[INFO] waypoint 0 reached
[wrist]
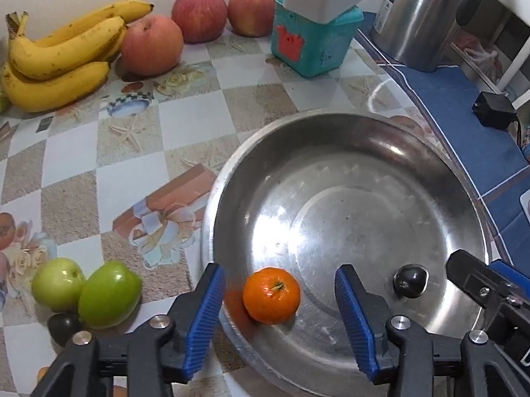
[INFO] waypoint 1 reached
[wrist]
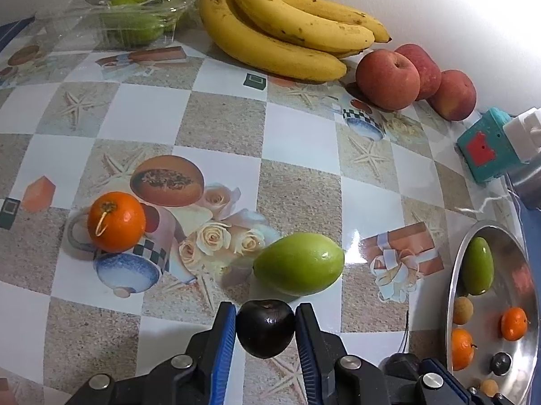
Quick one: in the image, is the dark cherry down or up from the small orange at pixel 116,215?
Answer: Down
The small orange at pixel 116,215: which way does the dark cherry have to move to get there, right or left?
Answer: Left
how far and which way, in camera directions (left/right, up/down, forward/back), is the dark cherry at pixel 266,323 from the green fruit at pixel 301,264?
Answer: 0.020 metres to the left, 0.023 metres down and 0.033 metres back
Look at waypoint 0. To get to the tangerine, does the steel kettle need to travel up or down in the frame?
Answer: Down
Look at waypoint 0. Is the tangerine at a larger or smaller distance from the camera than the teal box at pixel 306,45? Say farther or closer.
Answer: Closer
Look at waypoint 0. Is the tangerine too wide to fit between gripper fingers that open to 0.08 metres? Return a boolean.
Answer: False
